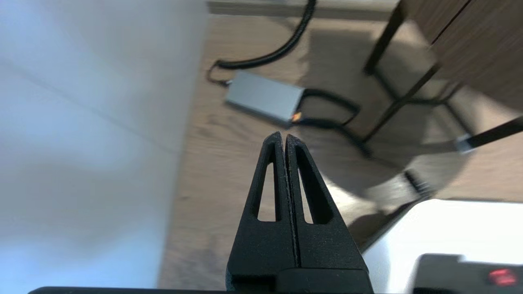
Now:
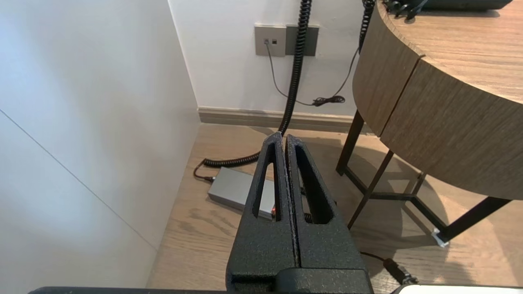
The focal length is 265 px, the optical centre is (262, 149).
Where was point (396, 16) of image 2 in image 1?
out of view
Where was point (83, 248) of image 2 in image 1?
[109, 166]
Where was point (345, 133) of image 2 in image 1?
[380, 23]
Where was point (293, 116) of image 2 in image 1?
[319, 3]
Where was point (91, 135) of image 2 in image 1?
[84, 51]
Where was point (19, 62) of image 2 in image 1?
out of view
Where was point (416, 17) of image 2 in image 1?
out of view
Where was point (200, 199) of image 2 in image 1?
[216, 105]
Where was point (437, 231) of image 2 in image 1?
[464, 137]
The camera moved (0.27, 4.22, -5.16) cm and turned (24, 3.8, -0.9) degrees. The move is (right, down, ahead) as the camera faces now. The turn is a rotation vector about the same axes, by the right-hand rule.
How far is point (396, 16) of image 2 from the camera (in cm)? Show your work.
Same point in image 1: out of view, so can't triangulate
Depth by eye ≈ 37.8 cm
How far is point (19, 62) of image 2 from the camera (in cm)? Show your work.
Same point in image 1: out of view, so can't triangulate
Depth by eye ≈ 33.2 cm
